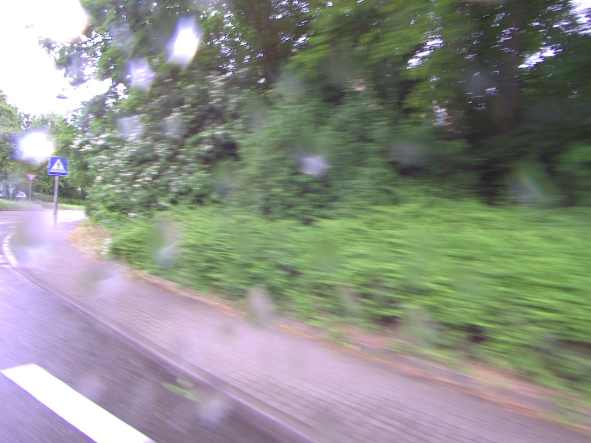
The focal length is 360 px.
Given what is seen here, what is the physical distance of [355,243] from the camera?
512 centimetres

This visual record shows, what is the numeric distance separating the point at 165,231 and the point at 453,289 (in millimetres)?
5537

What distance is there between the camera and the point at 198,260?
20.4ft

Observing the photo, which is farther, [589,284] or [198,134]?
[198,134]

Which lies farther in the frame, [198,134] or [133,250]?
[198,134]

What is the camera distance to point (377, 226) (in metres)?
5.37

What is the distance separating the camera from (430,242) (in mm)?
4437

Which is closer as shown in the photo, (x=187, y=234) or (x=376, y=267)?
(x=376, y=267)

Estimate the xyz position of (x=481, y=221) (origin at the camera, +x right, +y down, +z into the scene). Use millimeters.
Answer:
(2530, -1, 5054)

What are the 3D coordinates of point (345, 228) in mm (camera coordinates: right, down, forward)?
(716, 97, 5237)

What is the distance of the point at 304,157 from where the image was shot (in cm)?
633

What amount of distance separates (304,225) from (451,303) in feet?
9.86

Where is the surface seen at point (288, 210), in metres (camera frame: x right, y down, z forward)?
(-0.12, -0.18, 6.19)

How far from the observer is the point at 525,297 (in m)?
3.60

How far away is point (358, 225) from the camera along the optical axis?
17.6ft

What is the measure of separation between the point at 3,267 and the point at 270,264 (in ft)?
21.0

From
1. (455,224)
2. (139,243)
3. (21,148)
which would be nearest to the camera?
(455,224)

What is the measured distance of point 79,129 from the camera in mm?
15483

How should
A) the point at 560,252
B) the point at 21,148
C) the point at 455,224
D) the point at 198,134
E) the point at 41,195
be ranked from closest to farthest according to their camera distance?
the point at 560,252 → the point at 455,224 → the point at 198,134 → the point at 21,148 → the point at 41,195

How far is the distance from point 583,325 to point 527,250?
3.28ft

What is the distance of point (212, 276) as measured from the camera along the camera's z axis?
20.2ft

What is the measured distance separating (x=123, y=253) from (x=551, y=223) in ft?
26.9

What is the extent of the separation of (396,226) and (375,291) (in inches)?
37.2
